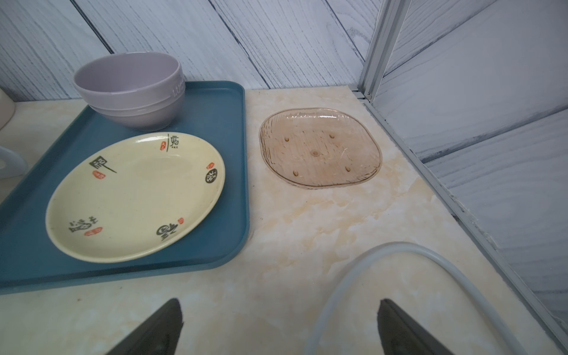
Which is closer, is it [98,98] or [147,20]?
[98,98]

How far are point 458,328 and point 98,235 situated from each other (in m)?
0.30

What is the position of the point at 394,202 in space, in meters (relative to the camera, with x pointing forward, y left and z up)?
(0.228, -0.130, -0.018)

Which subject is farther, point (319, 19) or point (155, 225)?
point (319, 19)

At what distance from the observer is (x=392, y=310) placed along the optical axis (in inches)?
3.25

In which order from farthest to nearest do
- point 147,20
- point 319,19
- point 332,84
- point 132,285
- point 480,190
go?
point 332,84 > point 319,19 > point 147,20 > point 480,190 > point 132,285

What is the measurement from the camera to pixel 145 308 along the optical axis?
0.15 metres

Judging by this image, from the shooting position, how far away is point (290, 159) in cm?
26.5

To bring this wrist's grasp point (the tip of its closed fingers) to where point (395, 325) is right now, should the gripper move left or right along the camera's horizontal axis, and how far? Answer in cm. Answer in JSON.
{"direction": "right", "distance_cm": 4.5}

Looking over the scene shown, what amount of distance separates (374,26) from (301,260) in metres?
0.43

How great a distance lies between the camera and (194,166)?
237mm

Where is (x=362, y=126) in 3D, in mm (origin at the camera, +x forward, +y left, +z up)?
(323, -133, 89)

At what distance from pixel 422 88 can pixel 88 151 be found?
495 millimetres

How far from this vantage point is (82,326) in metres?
0.14

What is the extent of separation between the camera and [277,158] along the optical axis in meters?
0.27

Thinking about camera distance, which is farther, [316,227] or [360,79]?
[360,79]

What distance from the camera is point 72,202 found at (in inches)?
7.38

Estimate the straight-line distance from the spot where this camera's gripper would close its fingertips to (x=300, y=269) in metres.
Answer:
0.08

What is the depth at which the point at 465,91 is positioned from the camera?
268 millimetres

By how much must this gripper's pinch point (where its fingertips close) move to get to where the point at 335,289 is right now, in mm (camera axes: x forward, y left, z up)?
(69, -45, -29)

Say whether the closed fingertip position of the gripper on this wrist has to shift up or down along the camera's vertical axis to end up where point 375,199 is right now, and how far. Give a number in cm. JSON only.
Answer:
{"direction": "up", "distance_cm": 3.6}

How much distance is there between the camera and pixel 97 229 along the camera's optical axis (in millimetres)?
178

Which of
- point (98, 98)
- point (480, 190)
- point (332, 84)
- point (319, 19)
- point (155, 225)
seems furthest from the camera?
point (332, 84)

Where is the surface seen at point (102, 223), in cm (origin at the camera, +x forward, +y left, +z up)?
(18.3, 16.5, -3.2)

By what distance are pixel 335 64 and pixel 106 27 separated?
1.319 ft

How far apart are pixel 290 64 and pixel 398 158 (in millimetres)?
271

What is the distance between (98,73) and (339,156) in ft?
1.17
